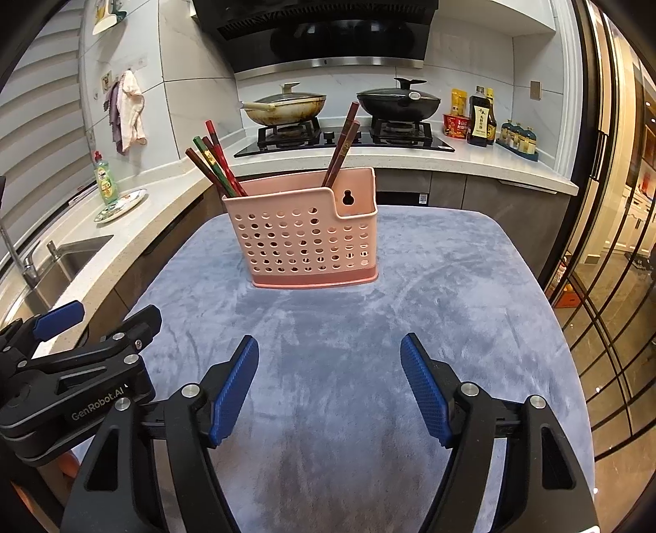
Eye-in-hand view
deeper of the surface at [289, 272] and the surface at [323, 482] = The surface at [289, 272].
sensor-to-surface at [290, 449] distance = 19 centimetres.
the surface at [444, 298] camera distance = 32 centimetres.
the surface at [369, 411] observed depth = 22 centimetres.
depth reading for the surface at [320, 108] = 81 centimetres.
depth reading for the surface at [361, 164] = 68 centimetres.
